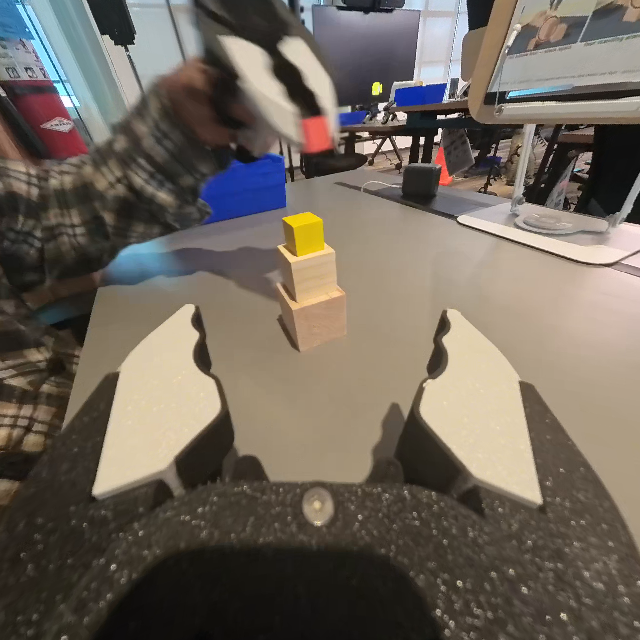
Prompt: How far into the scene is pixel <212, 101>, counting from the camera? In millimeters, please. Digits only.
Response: 229

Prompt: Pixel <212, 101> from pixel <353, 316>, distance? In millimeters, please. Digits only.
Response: 232

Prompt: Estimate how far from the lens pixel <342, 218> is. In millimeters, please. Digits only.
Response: 546

